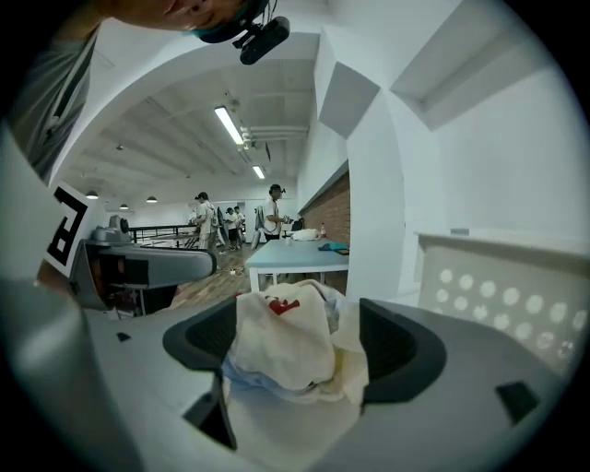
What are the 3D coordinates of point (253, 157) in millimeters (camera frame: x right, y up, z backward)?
(-1044, 1962, -3232)

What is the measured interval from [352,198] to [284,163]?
4.304m

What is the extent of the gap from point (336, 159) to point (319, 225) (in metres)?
1.370

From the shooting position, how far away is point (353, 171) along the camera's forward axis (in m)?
0.641

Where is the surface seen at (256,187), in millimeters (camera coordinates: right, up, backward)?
(-1448, 1759, -5058)

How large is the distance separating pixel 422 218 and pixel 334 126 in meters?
0.659

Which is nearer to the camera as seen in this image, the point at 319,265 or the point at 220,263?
the point at 319,265

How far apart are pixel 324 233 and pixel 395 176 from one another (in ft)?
4.302

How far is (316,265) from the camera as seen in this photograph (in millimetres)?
768

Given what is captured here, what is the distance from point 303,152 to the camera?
2.901 metres

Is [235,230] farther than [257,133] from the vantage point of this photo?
Yes

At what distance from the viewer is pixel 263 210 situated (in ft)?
7.854

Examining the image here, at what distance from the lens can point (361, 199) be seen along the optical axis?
1.886ft

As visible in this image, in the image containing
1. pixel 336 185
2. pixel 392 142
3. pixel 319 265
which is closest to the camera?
pixel 392 142

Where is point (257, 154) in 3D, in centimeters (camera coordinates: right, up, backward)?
(-91.1, 194.9, -309.2)

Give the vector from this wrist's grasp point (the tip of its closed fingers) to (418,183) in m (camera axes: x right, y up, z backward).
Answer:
(0.365, 0.198, -0.208)

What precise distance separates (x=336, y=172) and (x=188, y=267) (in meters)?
1.211

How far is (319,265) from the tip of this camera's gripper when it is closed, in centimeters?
68.7

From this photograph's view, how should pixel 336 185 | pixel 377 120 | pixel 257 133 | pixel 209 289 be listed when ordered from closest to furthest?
pixel 377 120
pixel 336 185
pixel 209 289
pixel 257 133

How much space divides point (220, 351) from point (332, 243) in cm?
106.6

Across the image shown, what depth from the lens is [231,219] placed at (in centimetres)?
449.1

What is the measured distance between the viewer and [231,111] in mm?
1861

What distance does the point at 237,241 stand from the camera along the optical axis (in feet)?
15.465

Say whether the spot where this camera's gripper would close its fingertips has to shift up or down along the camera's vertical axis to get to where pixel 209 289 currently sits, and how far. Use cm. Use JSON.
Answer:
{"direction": "down", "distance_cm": 80.4}

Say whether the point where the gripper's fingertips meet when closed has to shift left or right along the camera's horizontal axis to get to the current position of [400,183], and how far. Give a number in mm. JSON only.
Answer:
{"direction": "right", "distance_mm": 310}

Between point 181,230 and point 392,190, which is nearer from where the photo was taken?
point 392,190

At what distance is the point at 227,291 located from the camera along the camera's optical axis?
6.044ft
